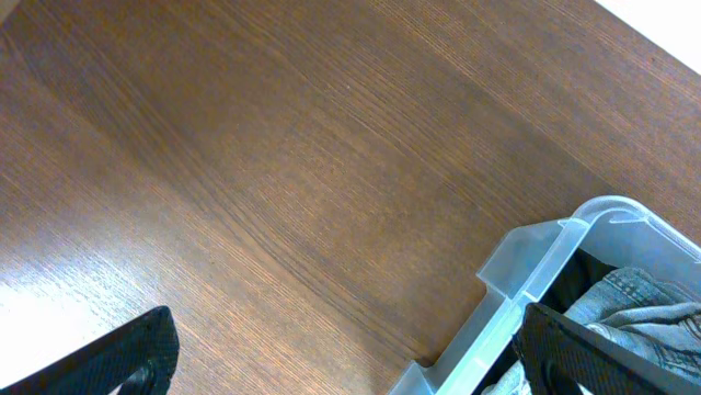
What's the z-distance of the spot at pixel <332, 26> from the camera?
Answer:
About 36.9 cm.
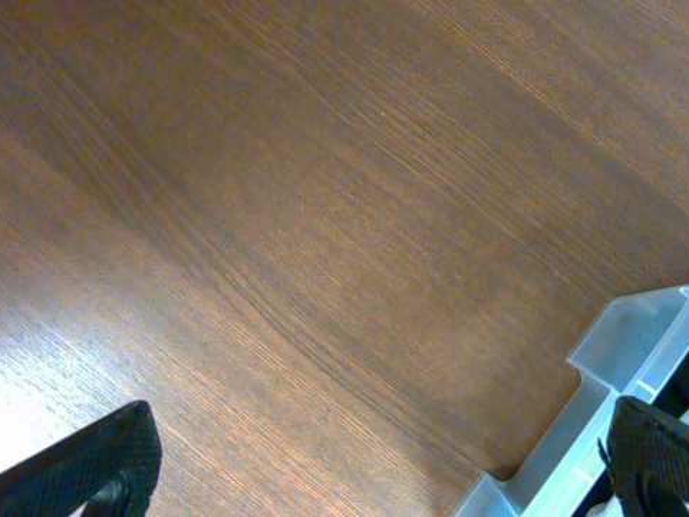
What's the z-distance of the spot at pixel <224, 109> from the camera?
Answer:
About 37.7 cm.
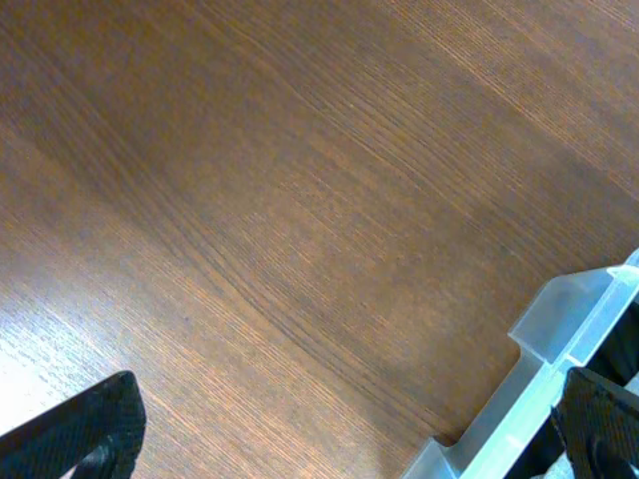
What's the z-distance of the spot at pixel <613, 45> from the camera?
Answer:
About 34.7 cm.
